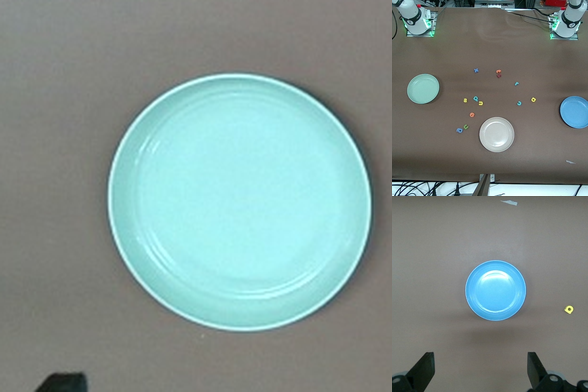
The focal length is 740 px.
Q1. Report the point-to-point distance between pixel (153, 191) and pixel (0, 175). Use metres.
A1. 0.125 m

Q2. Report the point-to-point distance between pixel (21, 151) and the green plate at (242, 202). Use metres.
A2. 0.180 m

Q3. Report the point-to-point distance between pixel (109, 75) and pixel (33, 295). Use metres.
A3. 0.195 m

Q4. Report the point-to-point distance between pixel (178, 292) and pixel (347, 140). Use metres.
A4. 0.183 m

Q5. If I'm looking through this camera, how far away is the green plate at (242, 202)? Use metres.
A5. 0.584 m

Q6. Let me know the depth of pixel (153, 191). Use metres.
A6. 0.596 m

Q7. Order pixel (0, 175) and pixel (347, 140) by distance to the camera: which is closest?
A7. pixel (347, 140)

